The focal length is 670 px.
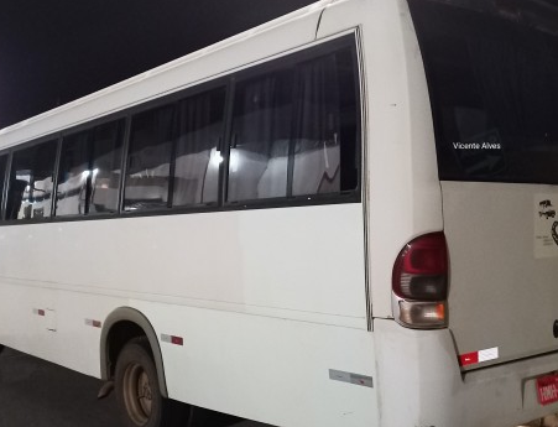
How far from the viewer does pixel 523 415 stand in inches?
138

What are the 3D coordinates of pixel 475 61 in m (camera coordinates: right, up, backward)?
(1.10, 0.85, -3.69)

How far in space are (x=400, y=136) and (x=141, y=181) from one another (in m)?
2.64

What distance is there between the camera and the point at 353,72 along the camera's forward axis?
3568 mm

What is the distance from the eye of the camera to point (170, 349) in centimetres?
483

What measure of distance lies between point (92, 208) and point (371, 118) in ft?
10.8

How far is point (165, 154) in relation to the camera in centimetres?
505

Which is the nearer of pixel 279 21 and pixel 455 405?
pixel 455 405

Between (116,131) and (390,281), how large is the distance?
324 centimetres

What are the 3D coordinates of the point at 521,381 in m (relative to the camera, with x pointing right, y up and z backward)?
(1.31, -0.91, -3.53)

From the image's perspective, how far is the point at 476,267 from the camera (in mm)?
3406

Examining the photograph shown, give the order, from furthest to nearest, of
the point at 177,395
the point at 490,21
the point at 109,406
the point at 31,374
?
the point at 31,374 > the point at 109,406 > the point at 177,395 > the point at 490,21

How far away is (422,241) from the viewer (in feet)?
10.6

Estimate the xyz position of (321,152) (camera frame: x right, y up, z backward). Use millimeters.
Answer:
(238, 342, -3745)

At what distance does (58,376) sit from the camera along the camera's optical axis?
7518 millimetres

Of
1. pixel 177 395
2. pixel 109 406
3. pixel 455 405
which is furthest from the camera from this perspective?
pixel 109 406

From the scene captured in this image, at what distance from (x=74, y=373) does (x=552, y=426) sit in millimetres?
5198

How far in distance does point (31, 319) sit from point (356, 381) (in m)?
4.55

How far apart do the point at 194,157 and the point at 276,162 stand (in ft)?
3.02

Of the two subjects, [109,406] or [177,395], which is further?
[109,406]

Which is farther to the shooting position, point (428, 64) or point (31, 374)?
point (31, 374)

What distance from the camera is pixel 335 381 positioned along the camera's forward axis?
11.6 ft

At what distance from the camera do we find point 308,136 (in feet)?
12.7
